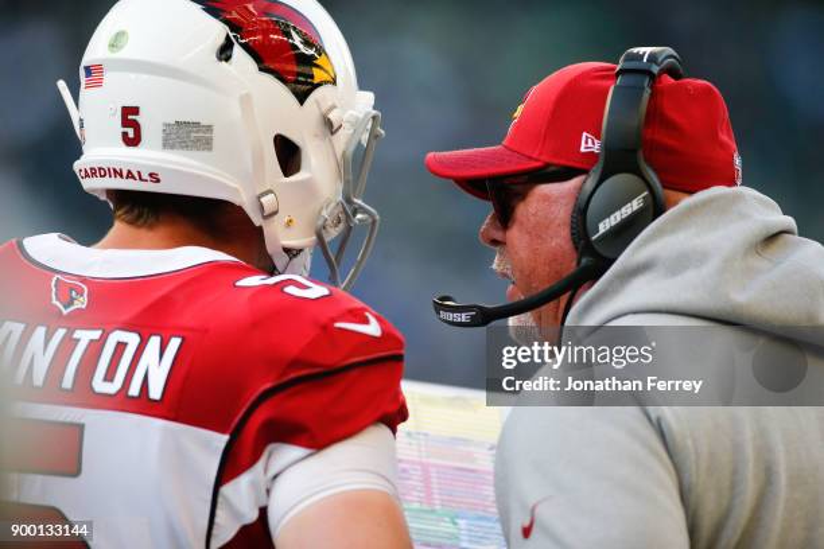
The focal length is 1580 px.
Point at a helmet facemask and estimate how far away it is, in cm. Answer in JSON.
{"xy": [352, 205], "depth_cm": 154.9}
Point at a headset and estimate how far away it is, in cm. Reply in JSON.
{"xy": [599, 193], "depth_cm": 135.4}
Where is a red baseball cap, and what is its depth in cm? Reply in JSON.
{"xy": [579, 125], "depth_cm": 141.7}
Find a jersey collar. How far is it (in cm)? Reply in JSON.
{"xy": [112, 260], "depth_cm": 129.8}
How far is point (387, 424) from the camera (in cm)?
125.4
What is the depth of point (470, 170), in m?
1.492
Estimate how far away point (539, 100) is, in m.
1.448
